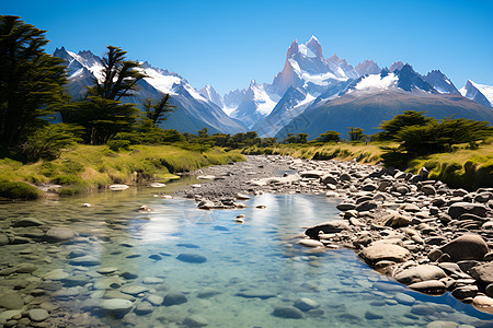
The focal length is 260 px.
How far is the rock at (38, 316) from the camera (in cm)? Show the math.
Edges: (28, 315), (49, 315)
Real span ≈ 24.8 cm
Span in pixels = 49 − 28 = 21 px
Depth = focal length × real span / span in pixels = 260 × 24.8 / 21 = 307.0 cm
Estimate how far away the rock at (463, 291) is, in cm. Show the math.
Edges: (452, 294), (478, 289)
Real span ≈ 37.1 cm
Span in pixels = √((478 − 452)² + (294 − 289)²) = 26 px
Depth = focal length × real span / span in pixels = 260 × 37.1 / 26 = 371.0 cm
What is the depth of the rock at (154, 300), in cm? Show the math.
Edges: (145, 298), (163, 301)
Real span ≈ 24.6 cm
Span in pixels = √((163 − 145)² + (301 − 298)²) = 18 px
Depth = focal length × real span / span in pixels = 260 × 24.6 / 18 = 355.3 cm
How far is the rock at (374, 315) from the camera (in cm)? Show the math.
Edges: (364, 313), (382, 319)
Real span ≈ 23.7 cm
Span in pixels = √((382 − 364)² + (319 − 313)²) = 19 px
Depth = focal length × real span / span in pixels = 260 × 23.7 / 19 = 324.3 cm
